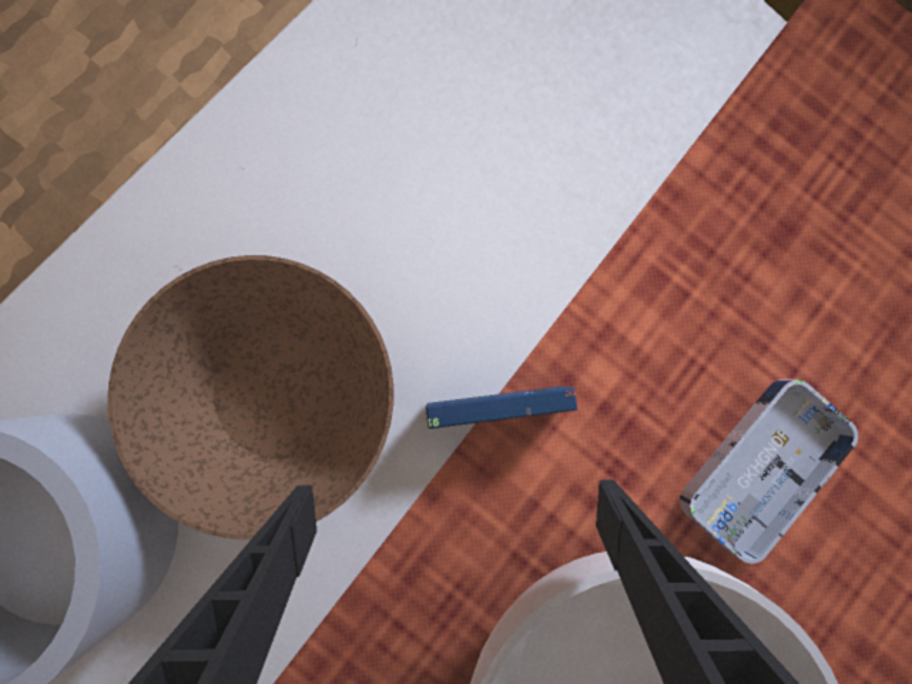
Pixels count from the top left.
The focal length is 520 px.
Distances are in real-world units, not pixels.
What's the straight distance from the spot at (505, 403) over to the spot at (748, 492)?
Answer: 0.113 meters
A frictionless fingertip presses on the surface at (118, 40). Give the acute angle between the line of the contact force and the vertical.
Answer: 0 degrees
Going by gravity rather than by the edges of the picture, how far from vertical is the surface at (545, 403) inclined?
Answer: 89 degrees
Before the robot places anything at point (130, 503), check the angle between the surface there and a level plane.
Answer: 90 degrees
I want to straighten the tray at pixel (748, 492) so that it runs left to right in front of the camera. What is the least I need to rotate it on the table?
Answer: 48 degrees
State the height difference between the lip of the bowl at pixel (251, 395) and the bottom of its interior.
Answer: 0.033 meters
